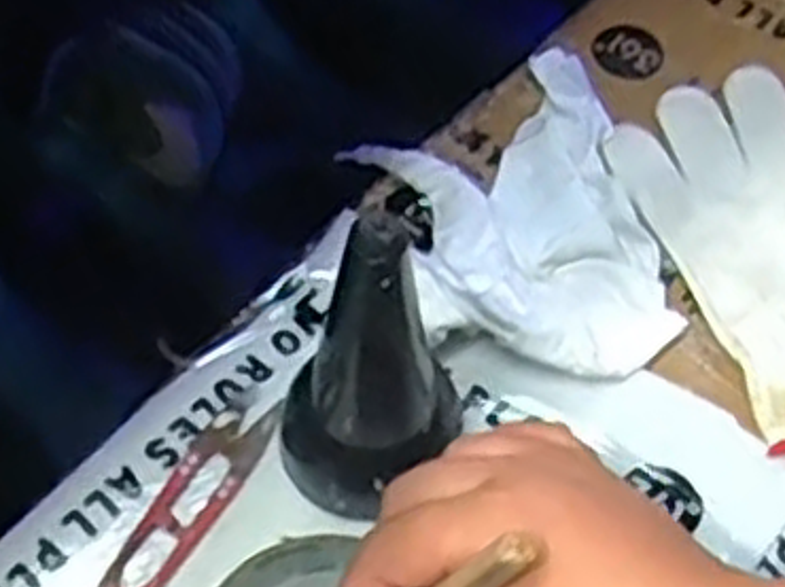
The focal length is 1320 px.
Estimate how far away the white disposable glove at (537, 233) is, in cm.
55.9
